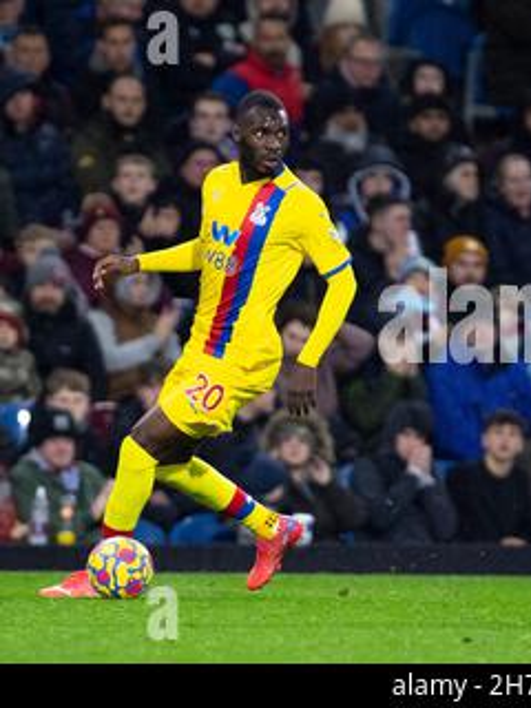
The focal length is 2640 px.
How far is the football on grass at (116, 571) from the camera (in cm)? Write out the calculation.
Endpoints: (86, 567), (154, 567)
Actual span: about 30.5 cm
Span in the image = 154 - 86 = 68 px
Distance from the camera = focal length * actual span / span in the image = 2640 * 30.5 / 68 = 1184.1 cm
